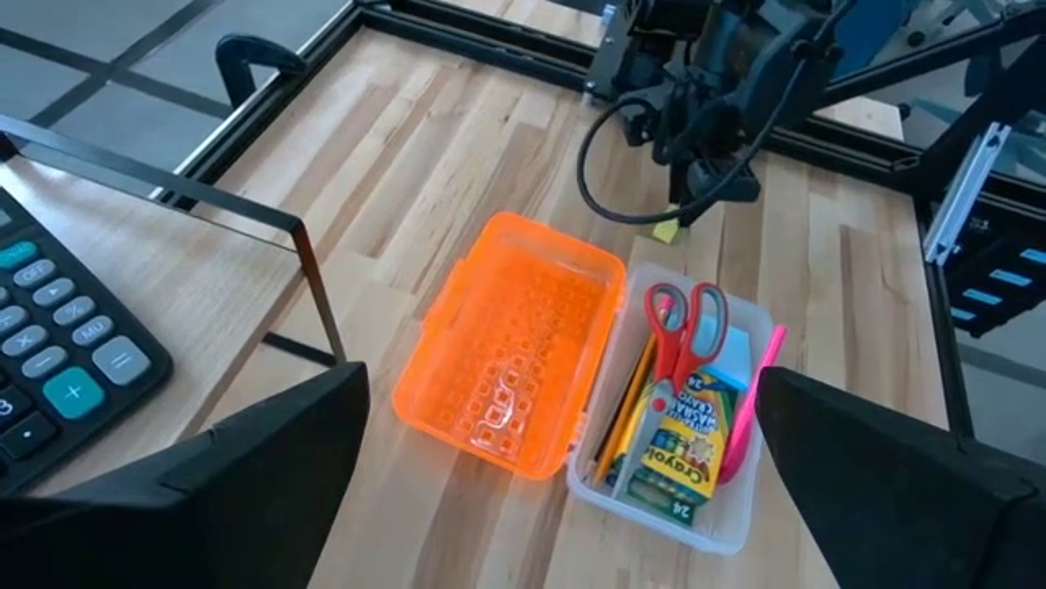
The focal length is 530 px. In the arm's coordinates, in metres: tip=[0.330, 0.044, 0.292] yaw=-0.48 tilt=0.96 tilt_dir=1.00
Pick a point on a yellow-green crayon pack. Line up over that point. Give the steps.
Yellow-green crayon pack: at (677, 473)
Spot straight below the gripper: (488, 583)
Offset right in the image ~ 0.134 m
Offset up in the image ~ 0.070 m
Image right, in the arm's axes = (cos(yaw), sin(yaw)) = (cos(-0.48), sin(-0.48)) = (0.887, -0.462)
Image up, in the arm's axes = (-sin(yaw), cos(yaw)) = (0.462, 0.887)
Move = offset right * image right + offset up * image up = 0.134 * (0.887, -0.462) + 0.070 * (0.462, 0.887) = (0.151, 0.000) m
Goal = tip + move = (0.330, 0.044) + (0.151, 0.000) = (0.481, 0.044) m
Distance to move = sqrt(0.151**2 + 0.000**2) = 0.151 m
Already lined up (within 0.02 m)? 0.151 >= 0.02, so no
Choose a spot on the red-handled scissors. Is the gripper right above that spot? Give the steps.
Red-handled scissors: at (688, 350)
Spot straight below the gripper: (488, 583)
Offset right in the image ~ 0.152 m
Offset up in the image ~ 0.161 m
Image right, in the arm's axes = (cos(yaw), sin(yaw)) = (cos(-0.48), sin(-0.48)) = (0.887, -0.462)
Image up, in the arm's axes = (-sin(yaw), cos(yaw)) = (0.462, 0.887)
Move = offset right * image right + offset up * image up = 0.152 * (0.887, -0.462) + 0.161 * (0.462, 0.887) = (0.209, 0.073) m
Goal = tip + move = (0.330, 0.044) + (0.209, 0.073) = (0.539, 0.117) m
Distance to move = sqrt(0.209**2 + 0.073**2) = 0.221 m
Lined up (within 0.02 m)? 0.221 >= 0.02, so no
